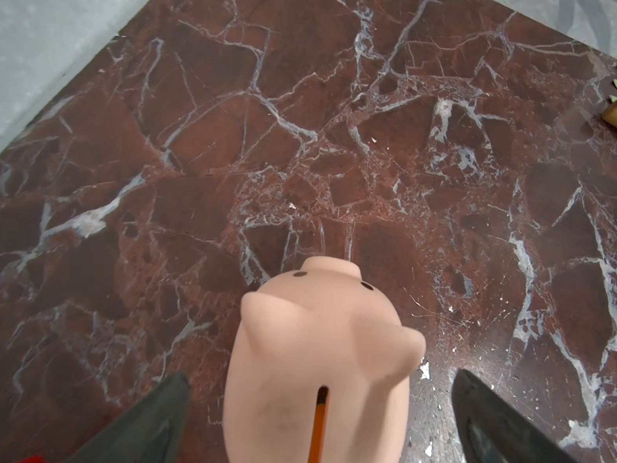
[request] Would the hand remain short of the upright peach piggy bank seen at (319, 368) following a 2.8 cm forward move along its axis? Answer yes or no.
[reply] no
